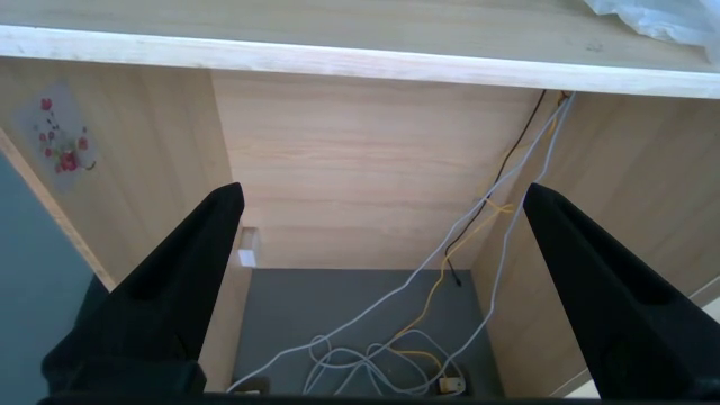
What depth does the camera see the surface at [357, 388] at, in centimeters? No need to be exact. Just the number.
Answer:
97
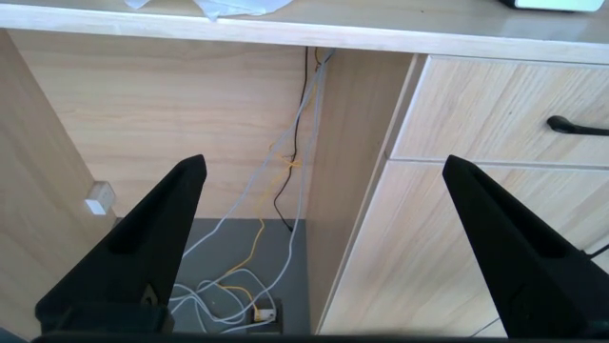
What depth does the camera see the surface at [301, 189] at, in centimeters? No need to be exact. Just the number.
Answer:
106
